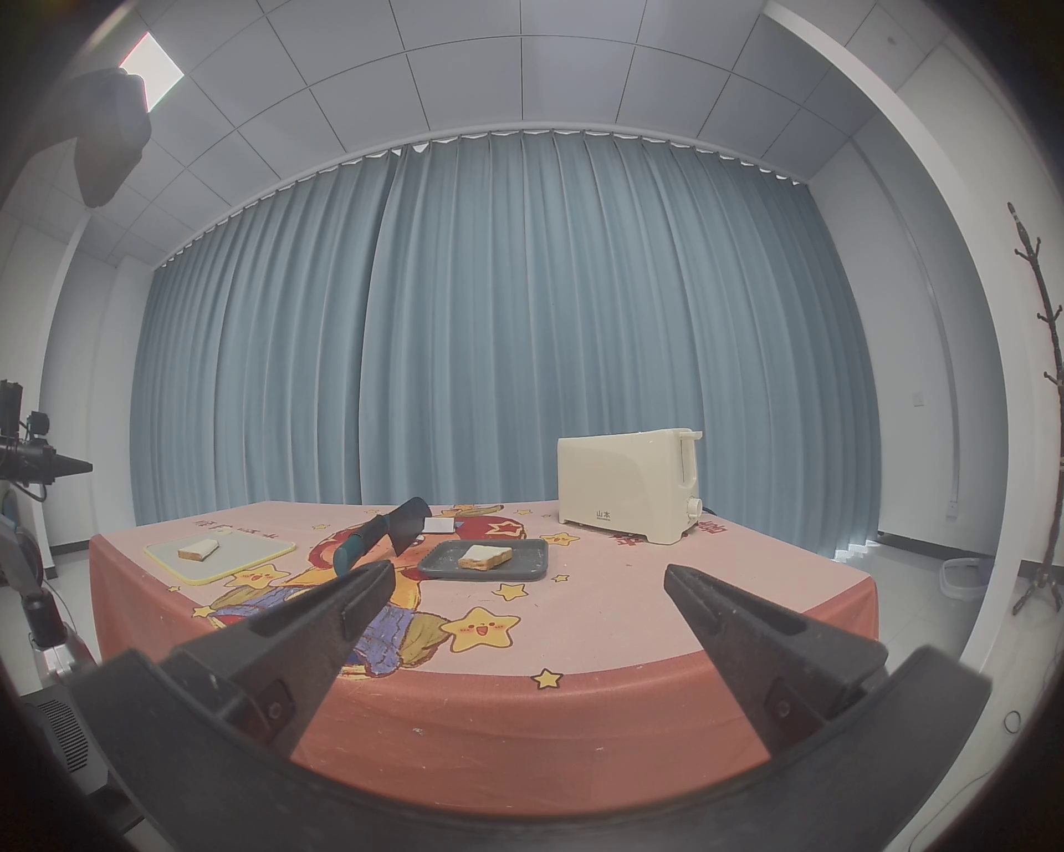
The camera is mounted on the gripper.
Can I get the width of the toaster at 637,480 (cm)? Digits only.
14.9

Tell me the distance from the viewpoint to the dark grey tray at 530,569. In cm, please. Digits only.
32.2

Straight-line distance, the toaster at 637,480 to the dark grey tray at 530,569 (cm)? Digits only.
19.4

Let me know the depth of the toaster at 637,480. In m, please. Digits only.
0.397

